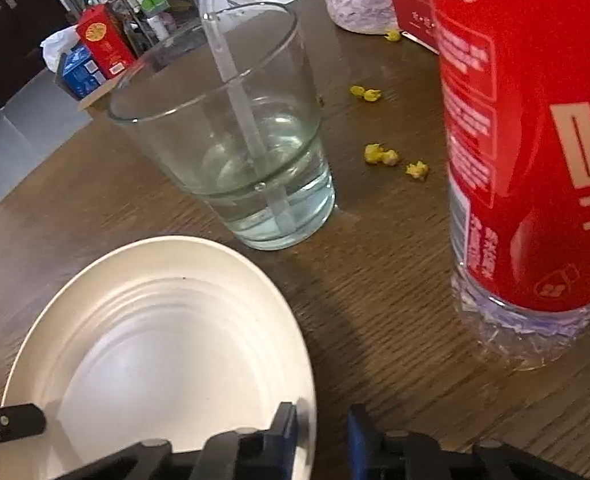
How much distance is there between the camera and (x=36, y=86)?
352.5cm

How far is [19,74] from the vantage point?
141.21 inches

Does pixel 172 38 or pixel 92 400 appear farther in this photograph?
pixel 92 400

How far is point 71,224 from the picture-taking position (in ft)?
1.033

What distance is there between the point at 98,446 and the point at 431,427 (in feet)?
0.550

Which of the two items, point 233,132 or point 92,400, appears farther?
point 92,400

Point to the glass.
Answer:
[235, 141]

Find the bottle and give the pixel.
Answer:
(565,131)

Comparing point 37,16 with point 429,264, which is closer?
point 429,264

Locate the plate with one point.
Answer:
[154,352]

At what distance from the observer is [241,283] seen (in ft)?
0.665

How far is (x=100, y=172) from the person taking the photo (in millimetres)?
344

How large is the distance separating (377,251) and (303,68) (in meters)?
0.093

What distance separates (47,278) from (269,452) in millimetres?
273

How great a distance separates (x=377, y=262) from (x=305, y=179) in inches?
2.04

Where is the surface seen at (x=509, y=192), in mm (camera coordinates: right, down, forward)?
(43, -11, 78)

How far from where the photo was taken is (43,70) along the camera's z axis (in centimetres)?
369.7

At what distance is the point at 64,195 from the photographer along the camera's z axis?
0.350 metres

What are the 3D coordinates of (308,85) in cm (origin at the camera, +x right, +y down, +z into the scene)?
(0.5, -6.4, 16.6)

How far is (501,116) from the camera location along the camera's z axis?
0.066 metres
